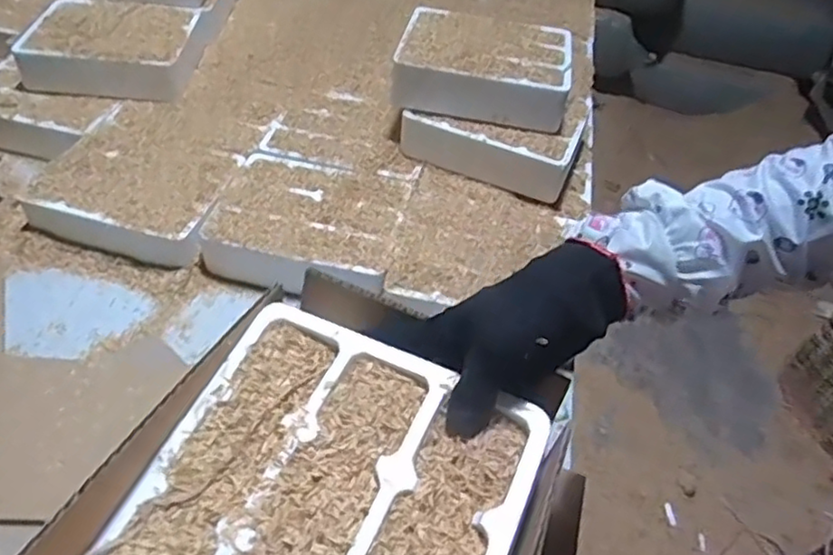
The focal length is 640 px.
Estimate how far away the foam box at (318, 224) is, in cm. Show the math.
Opposite edges: (203, 222), (392, 254)
Real span ≈ 25.8 cm
Span in pixels = √((392 − 203)² + (254 − 222)²) = 192 px
Distance from the camera = focal length × real span ÷ span in pixels = 640 × 25.8 ÷ 192 = 86.0 cm
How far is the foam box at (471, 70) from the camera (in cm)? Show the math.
Opposite edges: (392, 57), (571, 85)
Real span ≈ 26.8 cm
Span in pixels = √((571 − 392)² + (85 − 57)²) = 181 px
Distance from the camera = focal length × real span ÷ span in pixels = 640 × 26.8 ÷ 181 = 94.8 cm
